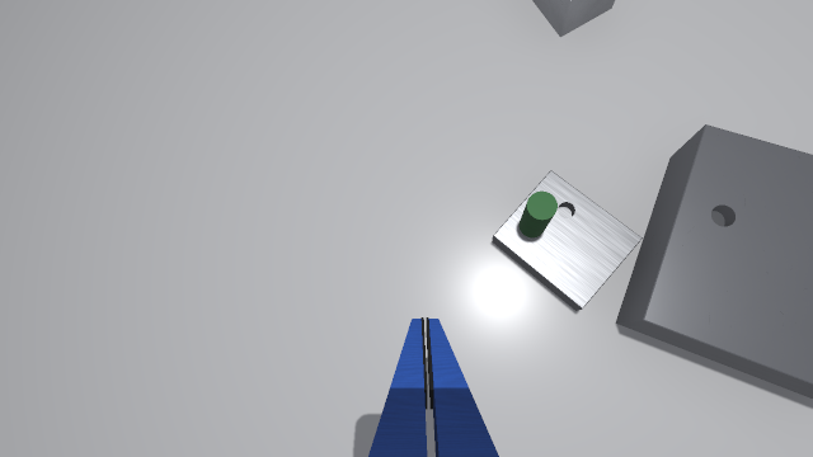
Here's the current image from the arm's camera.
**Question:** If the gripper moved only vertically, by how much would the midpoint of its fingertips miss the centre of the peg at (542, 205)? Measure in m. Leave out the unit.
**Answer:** 0.09

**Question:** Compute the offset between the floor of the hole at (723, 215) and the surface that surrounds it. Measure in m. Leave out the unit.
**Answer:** 0.01

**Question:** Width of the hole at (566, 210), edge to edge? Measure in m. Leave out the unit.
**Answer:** 0.01

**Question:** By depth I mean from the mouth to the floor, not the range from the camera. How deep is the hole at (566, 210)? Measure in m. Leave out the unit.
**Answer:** 0.01

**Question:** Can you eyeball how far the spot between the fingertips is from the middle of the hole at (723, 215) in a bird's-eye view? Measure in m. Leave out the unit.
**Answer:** 0.16

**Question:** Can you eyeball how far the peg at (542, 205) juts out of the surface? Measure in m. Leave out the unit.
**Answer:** 0.05

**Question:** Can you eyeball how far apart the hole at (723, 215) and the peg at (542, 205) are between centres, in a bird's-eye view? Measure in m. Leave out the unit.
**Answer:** 0.10

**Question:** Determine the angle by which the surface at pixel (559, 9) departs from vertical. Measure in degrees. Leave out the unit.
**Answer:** 0

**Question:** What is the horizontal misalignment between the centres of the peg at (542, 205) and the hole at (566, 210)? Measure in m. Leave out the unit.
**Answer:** 0.02

